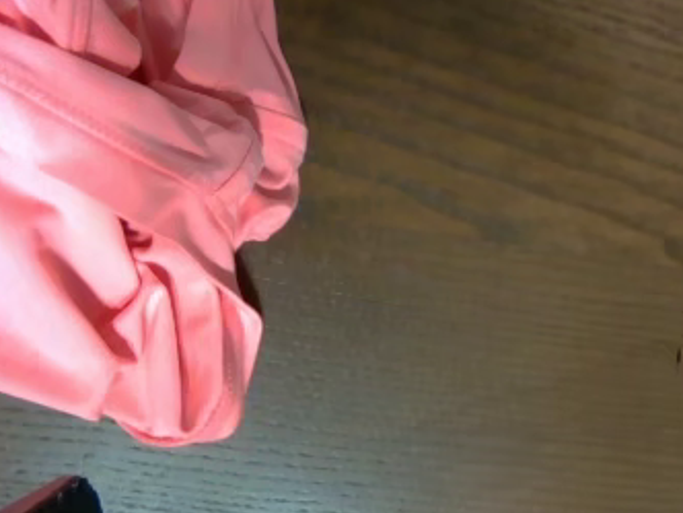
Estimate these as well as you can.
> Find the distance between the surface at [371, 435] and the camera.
I'd say 250 mm.
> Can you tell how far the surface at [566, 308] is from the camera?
The surface at [566, 308] sits about 258 mm away.
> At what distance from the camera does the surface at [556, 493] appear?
Roughly 261 mm.
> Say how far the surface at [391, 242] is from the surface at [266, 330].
Around 56 mm.
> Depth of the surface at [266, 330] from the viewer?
Roughly 243 mm.
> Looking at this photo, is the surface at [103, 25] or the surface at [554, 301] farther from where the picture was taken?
The surface at [554, 301], by depth.
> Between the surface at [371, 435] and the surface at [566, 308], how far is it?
My estimate is 91 mm.
